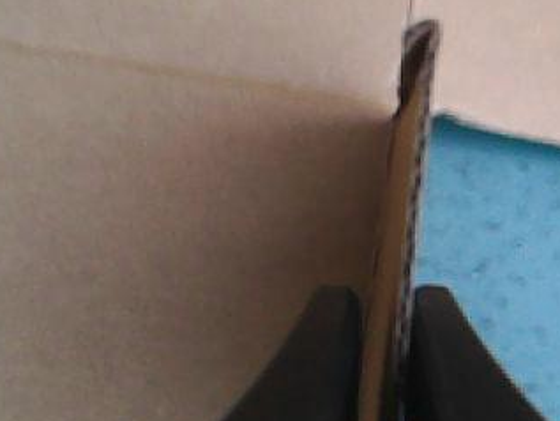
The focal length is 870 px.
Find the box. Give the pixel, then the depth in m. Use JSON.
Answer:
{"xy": [73, 267], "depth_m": 0.206}

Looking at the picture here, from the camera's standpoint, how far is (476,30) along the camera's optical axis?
0.219m

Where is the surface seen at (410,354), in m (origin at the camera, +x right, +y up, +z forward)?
(0.016, -0.017, 0.105)

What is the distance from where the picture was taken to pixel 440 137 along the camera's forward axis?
0.719 ft

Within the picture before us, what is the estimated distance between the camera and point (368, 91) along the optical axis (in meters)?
0.215

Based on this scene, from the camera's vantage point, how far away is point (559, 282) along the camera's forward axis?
0.225 meters

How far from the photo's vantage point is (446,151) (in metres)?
0.219

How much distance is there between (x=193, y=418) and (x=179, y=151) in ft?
0.202

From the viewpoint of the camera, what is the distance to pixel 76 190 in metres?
0.206

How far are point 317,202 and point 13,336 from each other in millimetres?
74

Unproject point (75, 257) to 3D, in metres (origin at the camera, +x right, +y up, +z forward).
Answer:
(-0.046, -0.010, 0.206)

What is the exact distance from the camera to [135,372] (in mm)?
209

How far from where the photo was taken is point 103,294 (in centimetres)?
20.7

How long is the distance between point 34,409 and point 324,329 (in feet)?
0.394

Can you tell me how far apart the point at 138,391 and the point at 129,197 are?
44 millimetres
